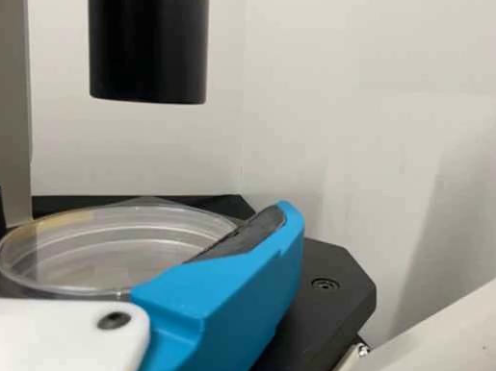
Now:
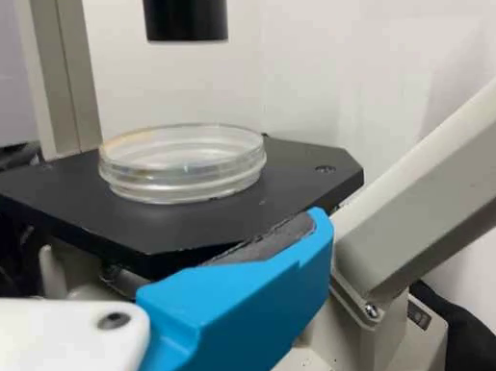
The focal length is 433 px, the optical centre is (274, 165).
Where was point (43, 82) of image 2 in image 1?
out of view
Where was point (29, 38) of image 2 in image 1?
out of view
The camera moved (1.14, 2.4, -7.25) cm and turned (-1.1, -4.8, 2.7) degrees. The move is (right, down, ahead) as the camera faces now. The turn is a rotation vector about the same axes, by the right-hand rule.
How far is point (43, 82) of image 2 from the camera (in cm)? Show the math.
Match in image 1: out of view, so can't triangulate
Estimated depth ≈ 30.7 cm
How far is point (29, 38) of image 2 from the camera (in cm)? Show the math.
Match in image 1: out of view, so can't triangulate
Estimated depth ≈ 30.0 cm
